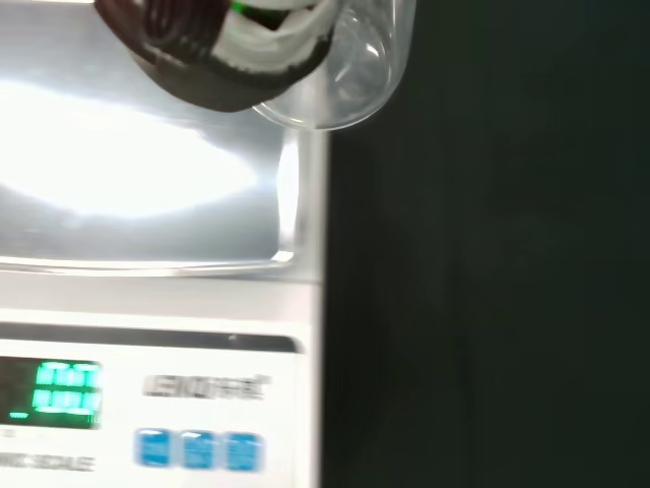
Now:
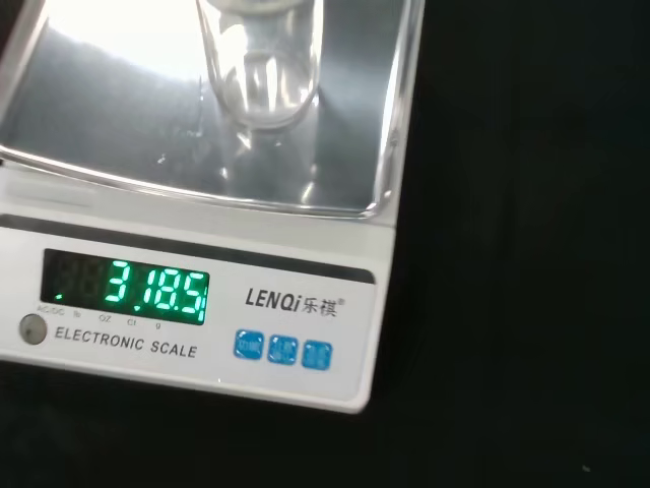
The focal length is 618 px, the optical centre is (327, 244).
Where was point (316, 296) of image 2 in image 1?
[233, 376]
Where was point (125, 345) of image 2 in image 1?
[5, 463]
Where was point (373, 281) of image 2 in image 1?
[300, 349]
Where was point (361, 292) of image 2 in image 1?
[287, 365]
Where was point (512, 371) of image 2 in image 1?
[491, 443]
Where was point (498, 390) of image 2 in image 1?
[477, 469]
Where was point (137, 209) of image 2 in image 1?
[9, 293]
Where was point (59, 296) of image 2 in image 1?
out of view
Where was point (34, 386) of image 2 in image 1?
out of view
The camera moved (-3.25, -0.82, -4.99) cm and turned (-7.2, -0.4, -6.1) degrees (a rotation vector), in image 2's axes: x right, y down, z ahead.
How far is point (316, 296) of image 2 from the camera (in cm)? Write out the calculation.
In image 1: (233, 376)
Lens distortion: small
With the camera's turn undone = (233, 376) rotated by (7.2, 0.4, 6.1) degrees = (230, 286)
Parallax in x = 230 - 316 = -86 px
Pixels from centre = 230 - 327 = -97 px
Depth = (focal length * move right - pixels from centre * move ahead) / parallax = (618 * (-3.25) - (-97) * (-4.99)) / (-86) = (-2008.5 - 484.03) / (-86) = -2492.53 / (-86) = 29.0 cm
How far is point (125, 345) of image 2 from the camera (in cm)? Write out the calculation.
In image 1: (5, 463)
Lens distortion: small
With the camera's turn undone = (5, 463) rotated by (7.2, 0.4, 6.1) degrees = (4, 345)
Parallax in x = 4 - 125 = -121 px
Pixels from centre = 4 - 327 = -323 px
Depth = (focal length * move right - pixels from centre * move ahead) / parallax = (618 * (-3.25) - (-323) * (-4.99)) / (-121) = (-2008.5 - 1611.77) / (-121) = -3620.27 / (-121) = 29.9 cm
